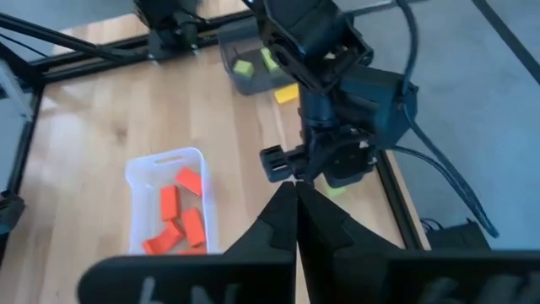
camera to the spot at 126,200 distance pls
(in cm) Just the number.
52.5
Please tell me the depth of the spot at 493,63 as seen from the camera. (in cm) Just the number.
149.0
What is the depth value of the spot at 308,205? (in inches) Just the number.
3.2
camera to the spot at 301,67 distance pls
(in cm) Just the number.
26.5
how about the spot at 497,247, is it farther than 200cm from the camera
no
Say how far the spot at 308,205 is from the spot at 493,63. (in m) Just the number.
1.936
